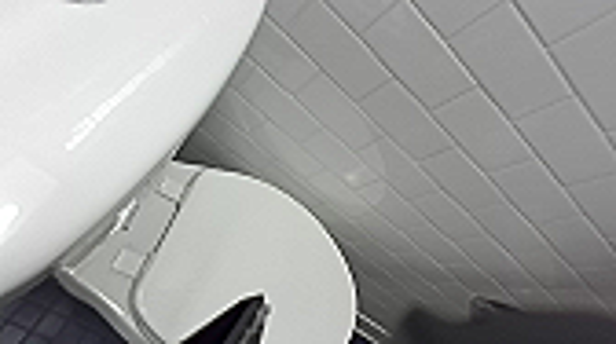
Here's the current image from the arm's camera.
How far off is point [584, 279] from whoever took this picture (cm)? I'd say 63.9 cm.
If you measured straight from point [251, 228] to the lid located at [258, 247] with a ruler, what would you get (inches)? Roughly 1.5 in in a straight line.
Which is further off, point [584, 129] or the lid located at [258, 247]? It's the lid located at [258, 247].
